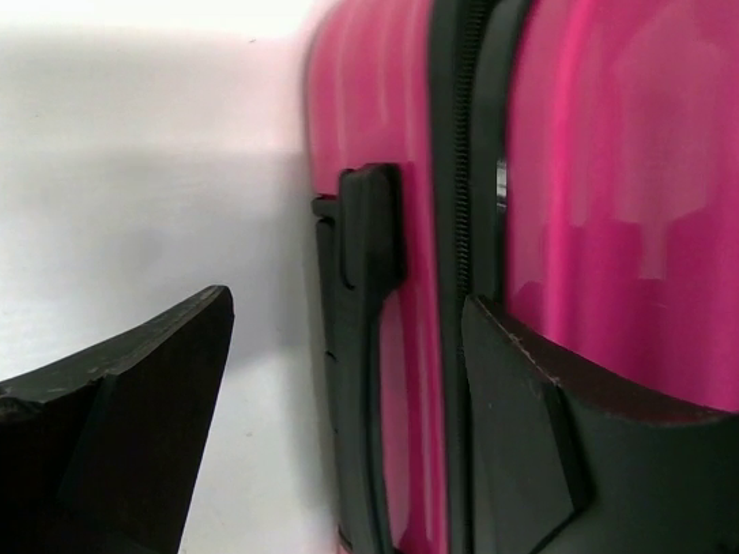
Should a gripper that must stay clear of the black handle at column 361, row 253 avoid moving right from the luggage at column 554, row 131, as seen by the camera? No
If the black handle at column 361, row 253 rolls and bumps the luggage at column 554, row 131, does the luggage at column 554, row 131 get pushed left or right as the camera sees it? Right
